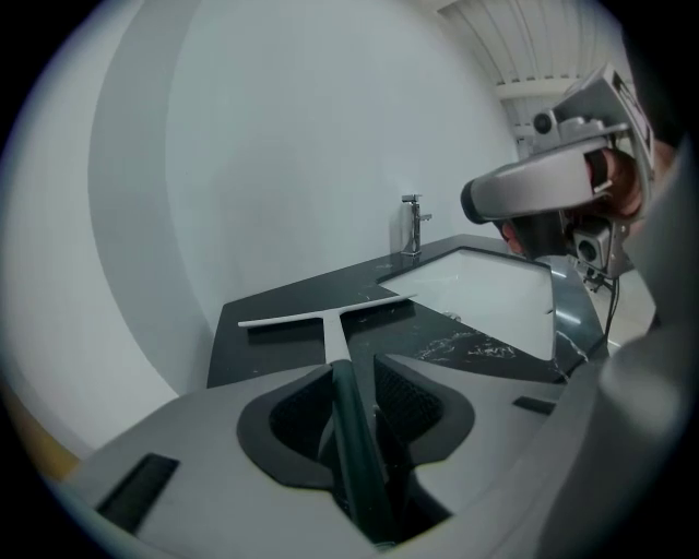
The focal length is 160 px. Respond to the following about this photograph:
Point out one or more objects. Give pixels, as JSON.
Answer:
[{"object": "dark handle", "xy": [352, 438]}, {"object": "white T-shaped blade", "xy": [327, 320]}]

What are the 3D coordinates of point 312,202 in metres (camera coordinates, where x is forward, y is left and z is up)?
(0.323, 0.080, 0.166)

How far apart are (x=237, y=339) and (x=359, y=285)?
0.219m

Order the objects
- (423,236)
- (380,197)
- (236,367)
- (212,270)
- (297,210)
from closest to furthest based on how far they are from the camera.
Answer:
1. (236,367)
2. (212,270)
3. (297,210)
4. (380,197)
5. (423,236)

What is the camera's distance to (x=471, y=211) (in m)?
0.088

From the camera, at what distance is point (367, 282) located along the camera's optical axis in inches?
12.59

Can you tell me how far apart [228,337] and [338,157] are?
0.402 meters

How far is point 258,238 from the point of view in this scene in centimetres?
28.5

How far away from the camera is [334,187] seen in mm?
336

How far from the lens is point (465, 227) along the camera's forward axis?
2.188 ft

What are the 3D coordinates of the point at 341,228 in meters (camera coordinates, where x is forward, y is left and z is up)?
(0.374, 0.022, 0.123)

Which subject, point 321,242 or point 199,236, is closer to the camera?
point 199,236

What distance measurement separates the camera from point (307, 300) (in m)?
0.273

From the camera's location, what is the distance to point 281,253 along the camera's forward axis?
0.318 metres

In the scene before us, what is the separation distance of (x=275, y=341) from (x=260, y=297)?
0.141 metres

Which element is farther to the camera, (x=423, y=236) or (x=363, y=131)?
(x=423, y=236)

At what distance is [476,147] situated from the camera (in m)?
0.581

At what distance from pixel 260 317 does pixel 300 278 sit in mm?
137
